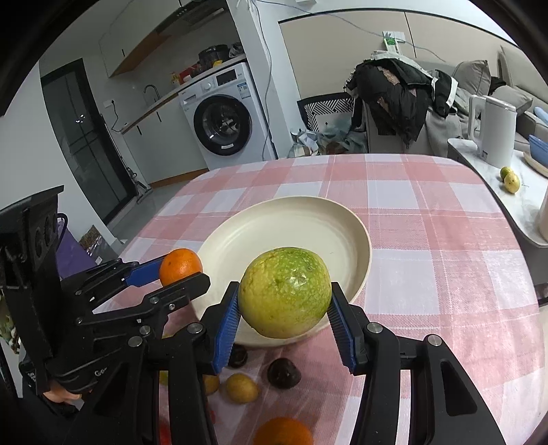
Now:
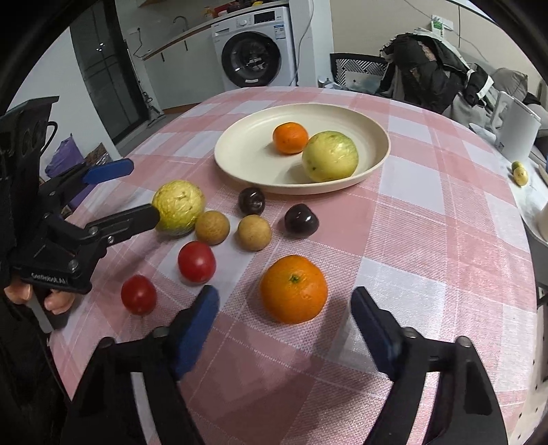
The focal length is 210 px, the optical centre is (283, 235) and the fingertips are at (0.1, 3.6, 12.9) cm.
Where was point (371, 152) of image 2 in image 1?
[353, 258]
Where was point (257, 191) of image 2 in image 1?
[238, 347]
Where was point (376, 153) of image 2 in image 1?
[357, 258]
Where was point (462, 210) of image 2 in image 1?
[459, 296]
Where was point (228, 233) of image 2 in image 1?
[219, 387]
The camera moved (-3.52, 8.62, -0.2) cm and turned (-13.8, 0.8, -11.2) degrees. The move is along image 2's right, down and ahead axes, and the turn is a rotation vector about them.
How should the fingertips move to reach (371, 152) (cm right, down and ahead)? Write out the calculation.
Same point in image 1: (353, 258)
Lens distortion: too large to triangulate
Estimated depth ≈ 22.6 cm
Right of the camera ≈ 10.8 cm
Down from the camera ≈ -10.2 cm
Offset = (right, down, depth) − fingertips = (10.8, -10.2, 22.6) − (0.1, 3.6, 12.9) = (10.7, -13.8, 9.7) cm
Between the fingers? no
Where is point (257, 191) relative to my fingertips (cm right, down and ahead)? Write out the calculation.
Same point in image 1: (238, 347)
Lens distortion: too large to triangulate
Estimated depth ≈ 18.6 cm
Right of the camera = (x − centre x) × depth ÷ focal length = (257 − 283) × 18.6 ÷ 210 = -2.3 cm
Down from the camera = (y − centre y) × depth ÷ focal length = (191 − 235) × 18.6 ÷ 210 = -3.9 cm
Offset = (right, down, depth) − fingertips = (-2.3, -3.9, 18.6) − (0.1, 3.6, 12.9) = (-2.4, -7.5, 5.7) cm
Between the fingers? no
